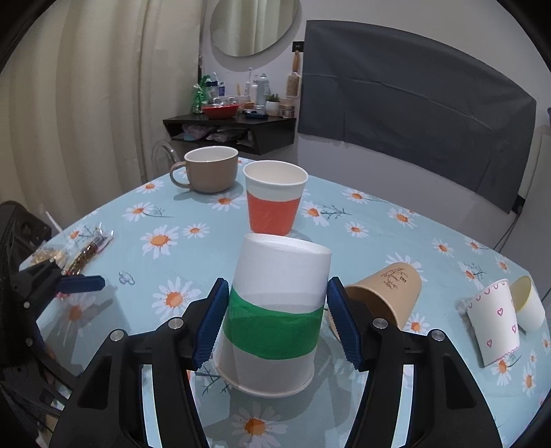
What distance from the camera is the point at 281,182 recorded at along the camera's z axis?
0.268 m

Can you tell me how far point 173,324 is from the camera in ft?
0.244

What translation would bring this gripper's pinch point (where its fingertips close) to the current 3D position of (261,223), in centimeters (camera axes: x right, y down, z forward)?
(-1.7, -4.4, 12.4)

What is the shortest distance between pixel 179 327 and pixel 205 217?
0.836 ft

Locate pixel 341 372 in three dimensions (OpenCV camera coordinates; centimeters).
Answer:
(5.6, 12.1, 14.3)

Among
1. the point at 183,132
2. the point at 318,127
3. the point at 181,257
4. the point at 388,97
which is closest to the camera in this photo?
the point at 181,257

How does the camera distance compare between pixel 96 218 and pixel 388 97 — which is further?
pixel 388 97

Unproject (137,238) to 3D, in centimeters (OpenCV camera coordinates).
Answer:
(-19.6, 1.3, 25.6)

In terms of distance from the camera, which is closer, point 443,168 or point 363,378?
point 363,378

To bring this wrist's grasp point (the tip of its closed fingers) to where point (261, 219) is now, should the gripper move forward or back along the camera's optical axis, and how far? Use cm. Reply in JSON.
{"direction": "forward", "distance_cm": 12.0}

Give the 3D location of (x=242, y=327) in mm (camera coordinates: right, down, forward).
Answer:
(-17, 52, 103)

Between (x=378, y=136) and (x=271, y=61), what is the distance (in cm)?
64.2

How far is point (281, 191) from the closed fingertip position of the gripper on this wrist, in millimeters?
118

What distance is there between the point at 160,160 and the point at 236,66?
0.678 m

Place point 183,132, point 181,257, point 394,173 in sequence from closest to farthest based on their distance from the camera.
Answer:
1. point 181,257
2. point 394,173
3. point 183,132

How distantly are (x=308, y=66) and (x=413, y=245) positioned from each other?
0.913m

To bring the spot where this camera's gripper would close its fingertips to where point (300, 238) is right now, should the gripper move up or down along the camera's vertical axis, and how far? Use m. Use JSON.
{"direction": "up", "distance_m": 0.024}

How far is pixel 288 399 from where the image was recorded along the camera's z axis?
0.124 meters

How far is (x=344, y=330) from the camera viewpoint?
86 mm

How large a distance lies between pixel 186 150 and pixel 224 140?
0.385 metres

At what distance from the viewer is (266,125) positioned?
0.784 m

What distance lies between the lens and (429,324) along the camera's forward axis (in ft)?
0.576

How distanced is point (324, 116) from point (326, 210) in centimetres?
71.7

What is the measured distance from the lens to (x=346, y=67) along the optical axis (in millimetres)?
680

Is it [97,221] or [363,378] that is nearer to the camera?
[363,378]

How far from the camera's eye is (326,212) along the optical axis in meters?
0.350

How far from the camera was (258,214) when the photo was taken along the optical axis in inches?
9.71
